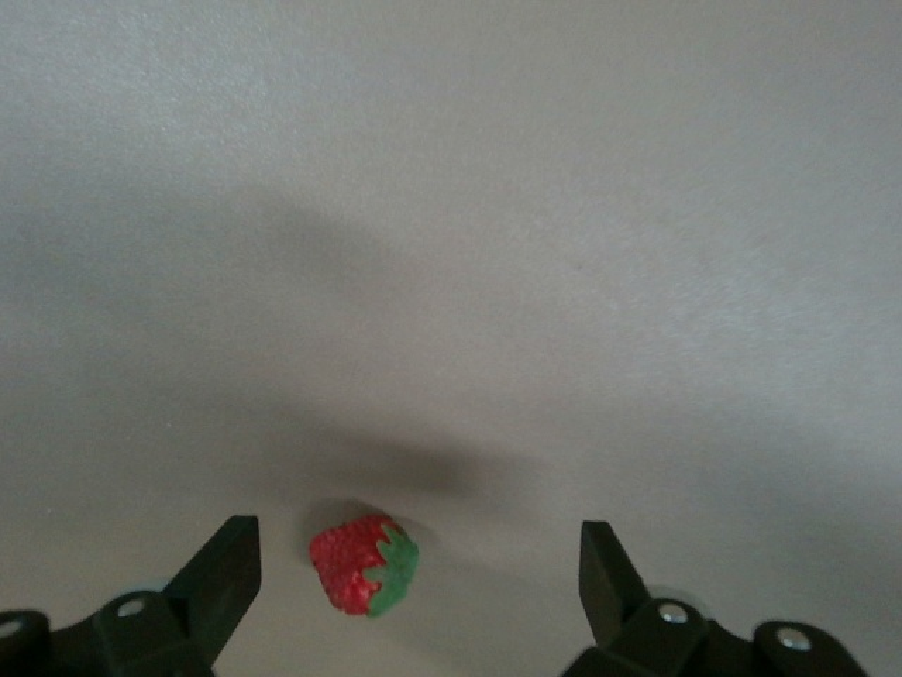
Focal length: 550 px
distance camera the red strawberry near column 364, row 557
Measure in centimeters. ~17.4 cm
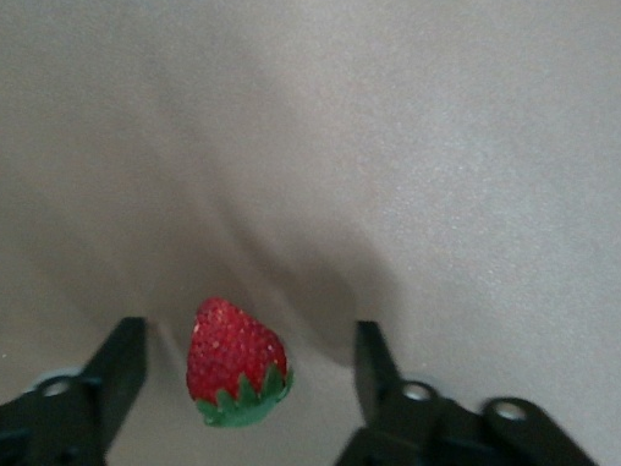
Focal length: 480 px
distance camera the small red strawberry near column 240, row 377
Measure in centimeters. ~13.0 cm
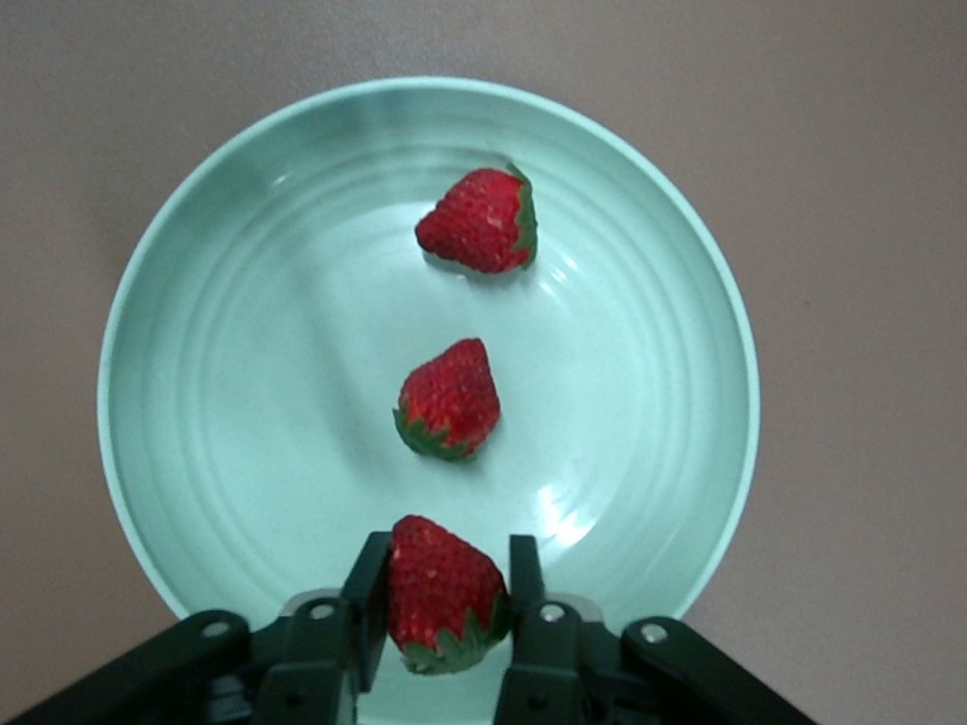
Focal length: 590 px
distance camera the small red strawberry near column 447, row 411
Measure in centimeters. ~17.2 cm
